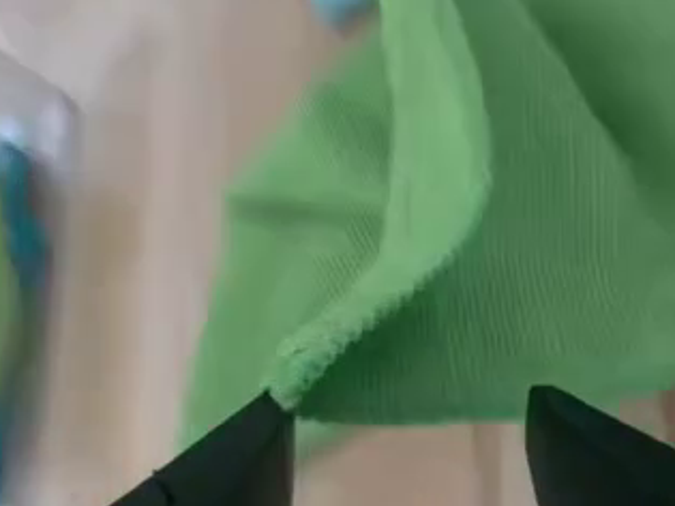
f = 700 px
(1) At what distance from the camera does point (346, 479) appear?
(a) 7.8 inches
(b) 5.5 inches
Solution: (a)
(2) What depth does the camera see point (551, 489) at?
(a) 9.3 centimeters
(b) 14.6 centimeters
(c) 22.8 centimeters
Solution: (a)
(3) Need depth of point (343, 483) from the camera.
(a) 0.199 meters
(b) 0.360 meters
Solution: (a)
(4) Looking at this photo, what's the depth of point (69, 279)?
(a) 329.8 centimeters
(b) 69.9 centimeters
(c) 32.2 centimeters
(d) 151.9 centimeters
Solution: (c)
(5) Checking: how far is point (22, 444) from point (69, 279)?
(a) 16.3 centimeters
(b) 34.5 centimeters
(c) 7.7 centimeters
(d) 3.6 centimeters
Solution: (c)
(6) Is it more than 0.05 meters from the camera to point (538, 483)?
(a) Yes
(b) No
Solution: (a)
